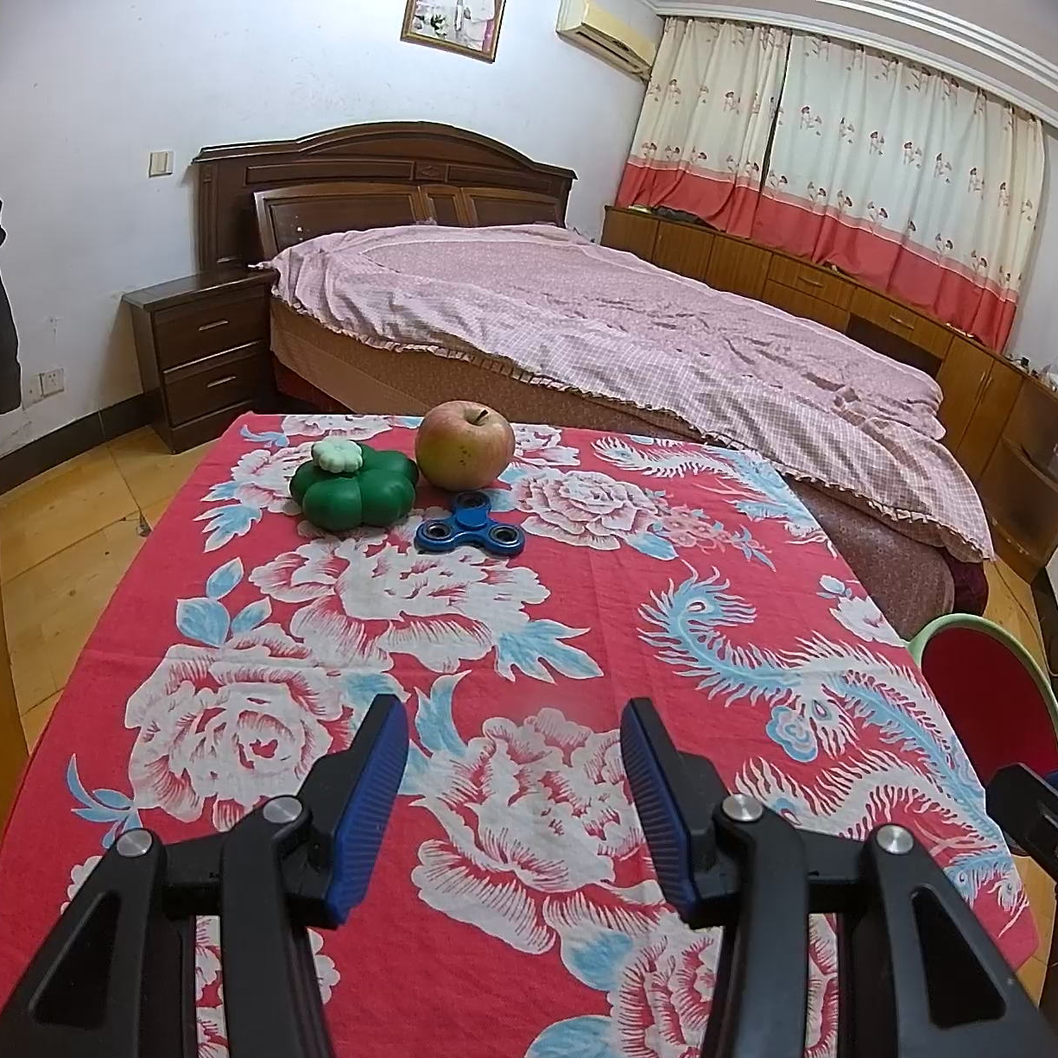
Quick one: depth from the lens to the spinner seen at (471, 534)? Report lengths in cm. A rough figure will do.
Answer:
36 centimeters
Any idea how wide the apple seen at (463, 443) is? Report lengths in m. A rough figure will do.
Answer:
0.07 meters
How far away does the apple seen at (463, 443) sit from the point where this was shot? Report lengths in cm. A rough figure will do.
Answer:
37 centimeters
